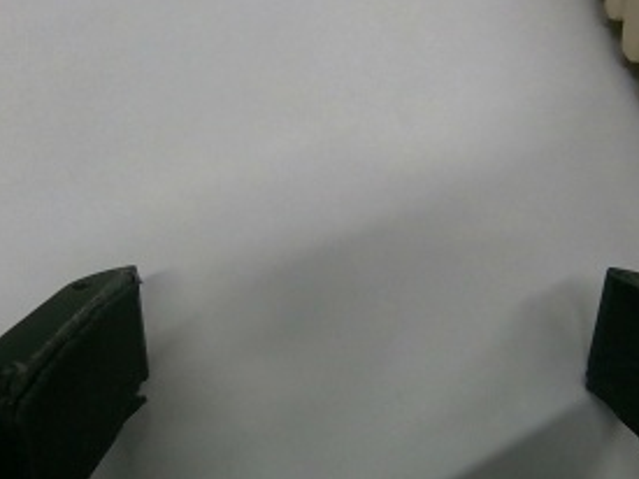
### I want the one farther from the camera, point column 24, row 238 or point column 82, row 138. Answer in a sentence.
Of the pair point column 24, row 238 and point column 82, row 138, the one farther out is point column 82, row 138.

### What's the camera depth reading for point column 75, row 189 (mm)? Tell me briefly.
The camera depth at point column 75, row 189 is 123 millimeters.

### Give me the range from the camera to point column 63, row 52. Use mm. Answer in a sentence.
The image puts point column 63, row 52 at a depth of 157 millimeters.

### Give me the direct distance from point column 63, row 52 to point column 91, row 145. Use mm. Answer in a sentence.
distance from point column 63, row 52 to point column 91, row 145 is roughly 38 millimeters

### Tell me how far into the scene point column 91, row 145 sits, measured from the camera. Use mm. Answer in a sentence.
The estimated depth of point column 91, row 145 from the camera is 142 millimeters.

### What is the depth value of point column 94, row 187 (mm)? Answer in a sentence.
By my estimate, point column 94, row 187 is 125 millimeters from the camera.

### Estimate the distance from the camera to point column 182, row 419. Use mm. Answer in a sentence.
Looking through the camera, point column 182, row 419 is about 96 millimeters away.

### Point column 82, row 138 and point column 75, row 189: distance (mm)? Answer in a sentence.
A string stretched from point column 82, row 138 to point column 75, row 189 would measure 27 millimeters.

